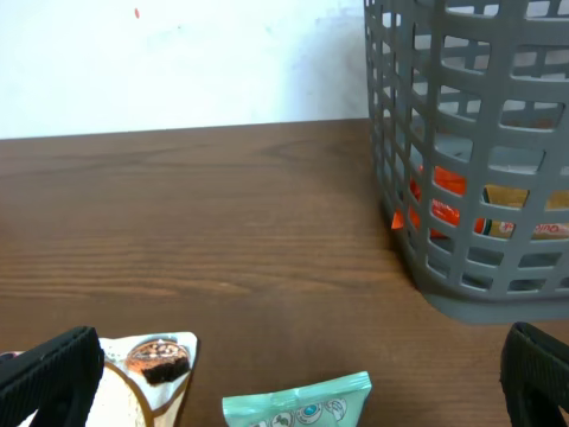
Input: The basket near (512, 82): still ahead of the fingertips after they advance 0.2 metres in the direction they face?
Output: No.
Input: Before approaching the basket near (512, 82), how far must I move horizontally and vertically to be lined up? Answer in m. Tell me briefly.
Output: Move 0.097 metres to the right and 0.051 metres up to align with the basket near (512, 82).
